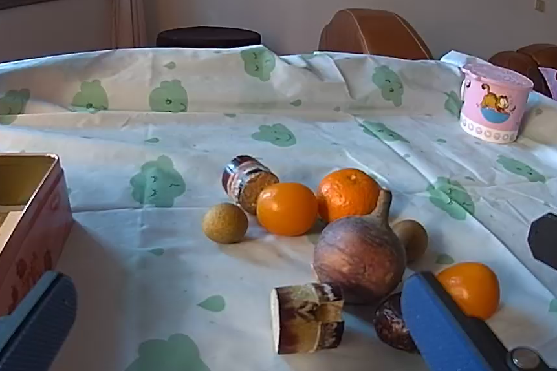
Seen from the reverse side of a transparent slide of this photo, which side of the small jar located at (246, 178) is the large brown pear-shaped fruit located at (360, 260) on: left or right?
left

Using pixel coordinates with the origin at the top-left corner, does the large brown pear-shaped fruit located at (360, 260) have a smaller x value than the small round tan fruit located at (225, 223)?
no

Would nudging the pink lidded cup located at (495, 102) rightward in the camera's view give it more room from the small jar located at (246, 178)?
yes

Suppose a person claims the small jar located at (246, 178) is farther from the lens than the pink lidded cup located at (495, 102). Is that person wrong or right?
wrong

Rejecting the object shown higher in the frame, which of the small round tan fruit located at (225, 223) or the pink lidded cup located at (495, 102) would be chosen?
the small round tan fruit

If someone wrongly assumed the large brown pear-shaped fruit located at (360, 260) and the pink lidded cup located at (495, 102) were equally far from the camera, would they underestimate or overestimate how big the pink lidded cup located at (495, 102) is compared with the large brown pear-shaped fruit located at (360, 260)?
underestimate

